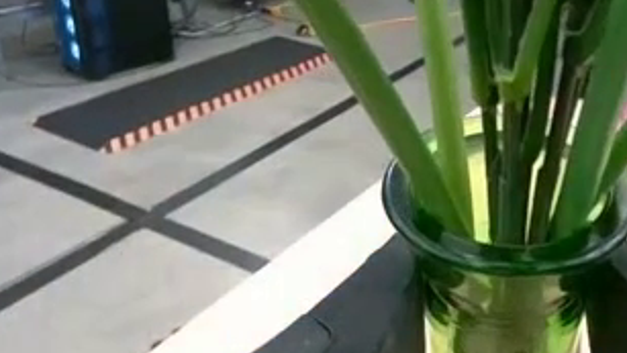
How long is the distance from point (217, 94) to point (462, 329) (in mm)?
3028

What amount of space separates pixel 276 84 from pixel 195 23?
3.370 feet

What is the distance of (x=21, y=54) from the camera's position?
3556mm

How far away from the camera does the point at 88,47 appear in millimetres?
3195

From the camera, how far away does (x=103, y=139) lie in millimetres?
2705

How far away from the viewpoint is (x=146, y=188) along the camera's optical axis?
2.38 metres

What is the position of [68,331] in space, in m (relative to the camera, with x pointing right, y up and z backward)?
(-0.577, -0.374, -1.768)

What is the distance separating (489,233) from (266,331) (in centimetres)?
17.6

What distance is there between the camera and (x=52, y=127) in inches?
111.30

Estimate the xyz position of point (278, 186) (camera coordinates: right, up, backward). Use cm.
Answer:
(-10.8, -3.4, -235.4)

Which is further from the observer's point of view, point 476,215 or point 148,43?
point 148,43

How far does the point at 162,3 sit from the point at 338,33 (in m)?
3.42

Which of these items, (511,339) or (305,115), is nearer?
(511,339)

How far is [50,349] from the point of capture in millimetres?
1713

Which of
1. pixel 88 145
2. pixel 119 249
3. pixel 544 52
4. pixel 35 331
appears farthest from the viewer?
pixel 88 145

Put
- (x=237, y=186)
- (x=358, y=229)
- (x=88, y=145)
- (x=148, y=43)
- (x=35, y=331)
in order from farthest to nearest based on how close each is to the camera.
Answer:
(x=148, y=43) > (x=88, y=145) > (x=237, y=186) > (x=35, y=331) > (x=358, y=229)

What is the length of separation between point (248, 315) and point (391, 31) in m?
3.74

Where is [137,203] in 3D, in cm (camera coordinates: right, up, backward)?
(-54.9, -8.3, -229.9)

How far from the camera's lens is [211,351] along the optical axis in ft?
0.81

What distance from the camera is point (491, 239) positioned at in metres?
0.09

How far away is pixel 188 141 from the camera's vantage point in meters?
2.69

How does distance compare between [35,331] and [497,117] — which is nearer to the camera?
[497,117]

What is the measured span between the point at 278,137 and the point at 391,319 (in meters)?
2.62
